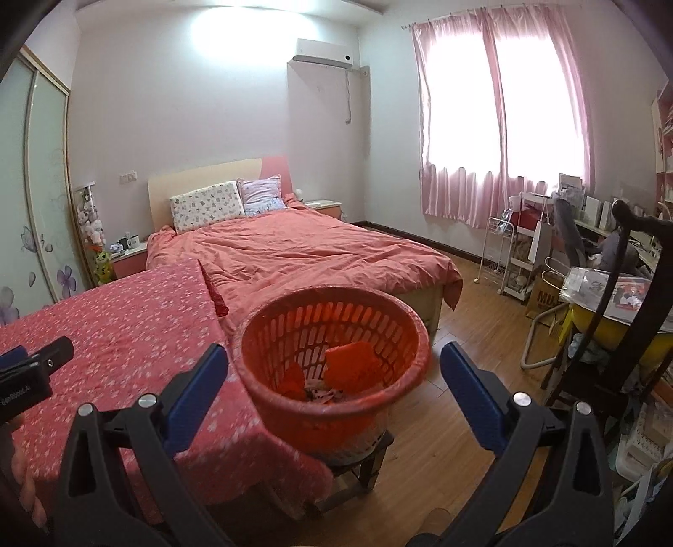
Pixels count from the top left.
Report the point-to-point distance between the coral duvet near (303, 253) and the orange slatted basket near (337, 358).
3.4 feet
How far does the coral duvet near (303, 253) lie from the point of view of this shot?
4.6 feet
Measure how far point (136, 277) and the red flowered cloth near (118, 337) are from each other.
1.0 feet
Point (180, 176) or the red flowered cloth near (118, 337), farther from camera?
Point (180, 176)
